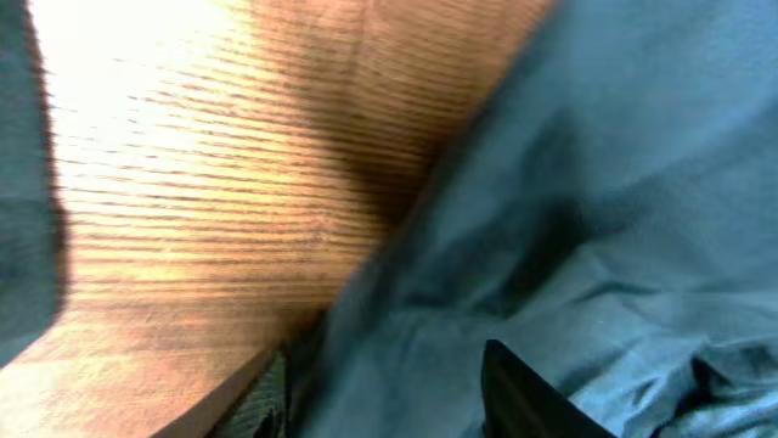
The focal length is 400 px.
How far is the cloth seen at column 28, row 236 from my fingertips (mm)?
approximately 82mm
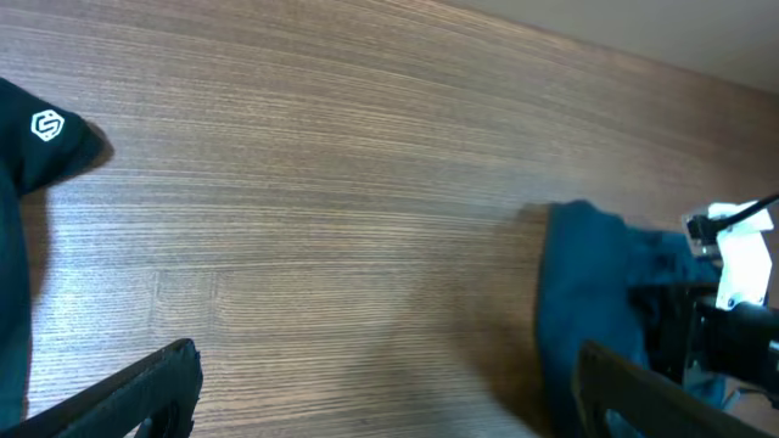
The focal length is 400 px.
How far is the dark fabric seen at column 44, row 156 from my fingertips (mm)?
approximately 273mm
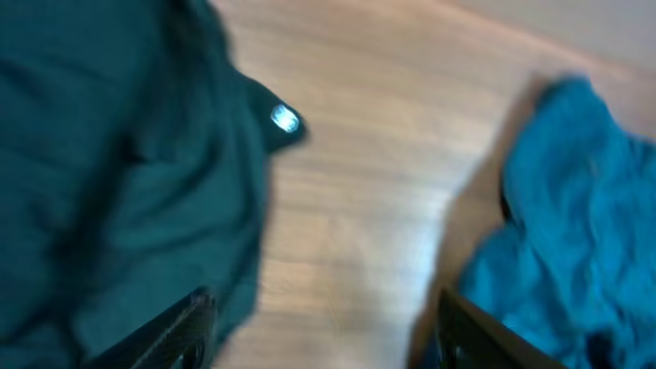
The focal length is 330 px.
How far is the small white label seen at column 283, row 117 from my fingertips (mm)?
approximately 253mm
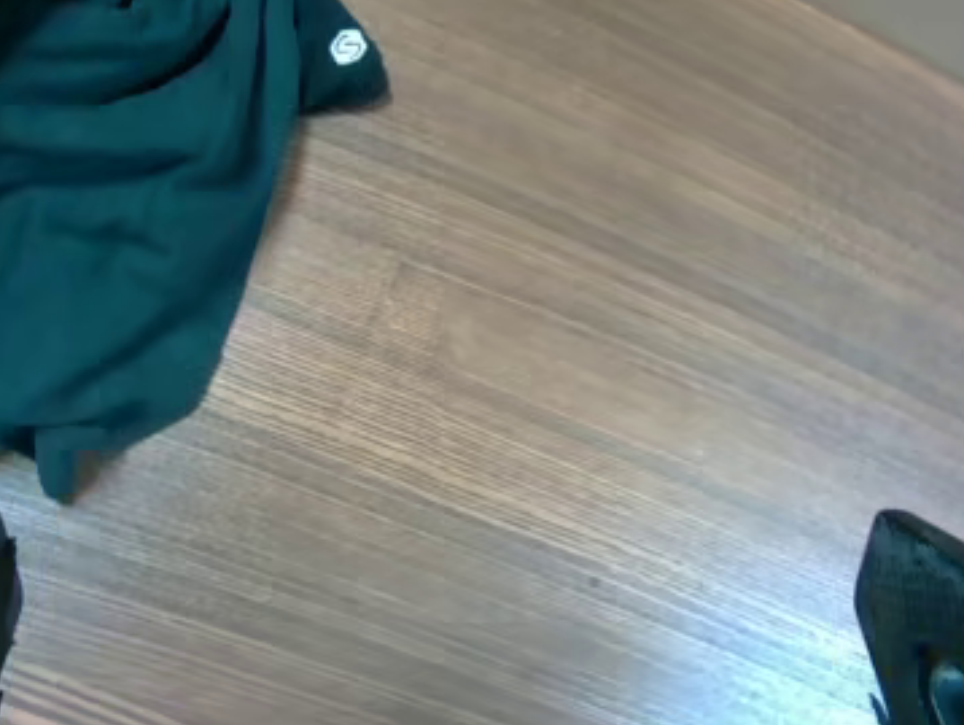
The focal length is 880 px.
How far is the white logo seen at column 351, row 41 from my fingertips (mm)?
approximately 380mm
